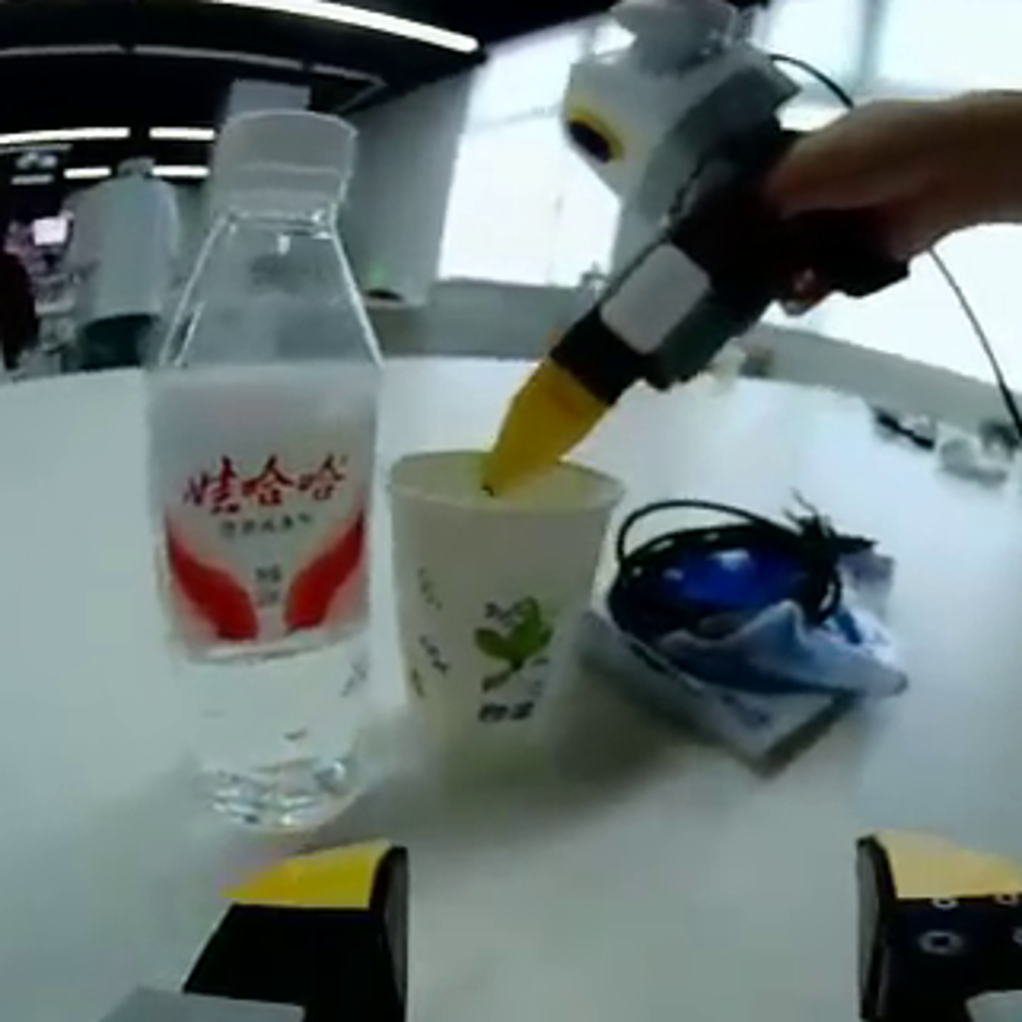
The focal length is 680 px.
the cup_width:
2.1 inches
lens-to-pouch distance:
9.9 inches
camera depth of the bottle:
4.8 inches
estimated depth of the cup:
7.0 inches
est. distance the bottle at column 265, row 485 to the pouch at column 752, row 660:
7.3 inches
